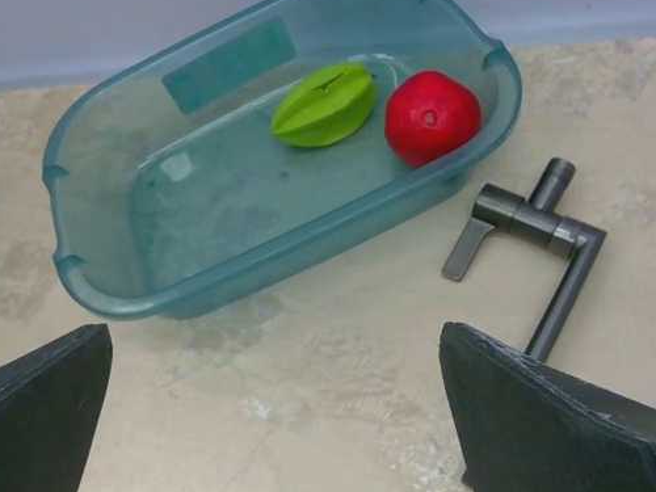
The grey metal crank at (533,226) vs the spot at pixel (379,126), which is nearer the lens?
It looks like the grey metal crank at (533,226) is nearer.
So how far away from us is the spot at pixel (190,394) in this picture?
Maybe 42.6 centimetres.
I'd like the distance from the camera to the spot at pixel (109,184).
Depth: 51.9 centimetres.
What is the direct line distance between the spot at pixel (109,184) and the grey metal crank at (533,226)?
~36.7 centimetres
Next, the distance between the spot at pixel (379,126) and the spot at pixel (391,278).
About 14.9 centimetres, straight-line.
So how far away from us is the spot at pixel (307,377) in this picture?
It's about 41.5 centimetres away.
